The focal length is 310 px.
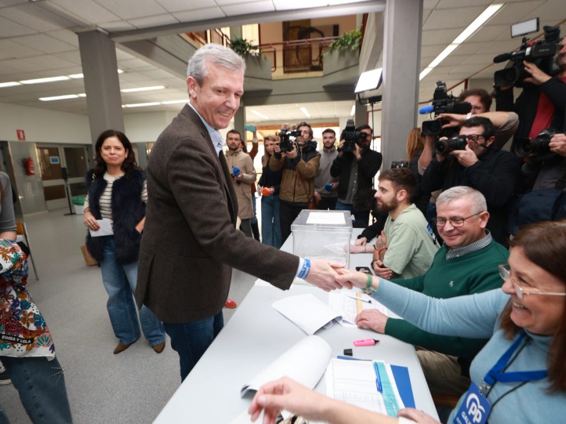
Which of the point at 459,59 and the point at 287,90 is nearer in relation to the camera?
the point at 459,59

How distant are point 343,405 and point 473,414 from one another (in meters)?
0.43

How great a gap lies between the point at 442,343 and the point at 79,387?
6.54 ft

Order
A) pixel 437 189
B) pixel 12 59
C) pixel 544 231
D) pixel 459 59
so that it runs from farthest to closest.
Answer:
pixel 459 59 → pixel 12 59 → pixel 437 189 → pixel 544 231

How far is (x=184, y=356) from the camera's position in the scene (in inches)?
44.2

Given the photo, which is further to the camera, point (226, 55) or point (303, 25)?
point (303, 25)

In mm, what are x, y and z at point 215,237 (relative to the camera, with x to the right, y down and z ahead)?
(-199, 75, 902)

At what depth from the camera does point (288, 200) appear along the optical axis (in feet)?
11.2

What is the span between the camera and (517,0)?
11.7ft

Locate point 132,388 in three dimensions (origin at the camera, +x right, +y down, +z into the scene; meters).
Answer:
(-0.89, 1.04, 1.79)

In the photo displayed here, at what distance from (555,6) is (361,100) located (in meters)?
2.65

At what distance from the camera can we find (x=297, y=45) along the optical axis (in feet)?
30.5

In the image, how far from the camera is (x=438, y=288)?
1.26m

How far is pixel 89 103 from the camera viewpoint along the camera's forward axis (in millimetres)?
3786

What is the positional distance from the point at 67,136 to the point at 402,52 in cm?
964

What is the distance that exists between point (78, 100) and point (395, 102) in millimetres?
7933

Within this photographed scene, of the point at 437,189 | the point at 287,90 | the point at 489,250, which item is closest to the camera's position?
the point at 489,250

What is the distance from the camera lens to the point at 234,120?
8546 mm

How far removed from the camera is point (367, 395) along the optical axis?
801 millimetres

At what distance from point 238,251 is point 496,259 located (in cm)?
95

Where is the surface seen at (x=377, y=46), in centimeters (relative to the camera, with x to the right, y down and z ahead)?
(144, -252, 468)

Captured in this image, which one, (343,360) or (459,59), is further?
(459,59)

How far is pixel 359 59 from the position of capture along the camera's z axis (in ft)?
23.4
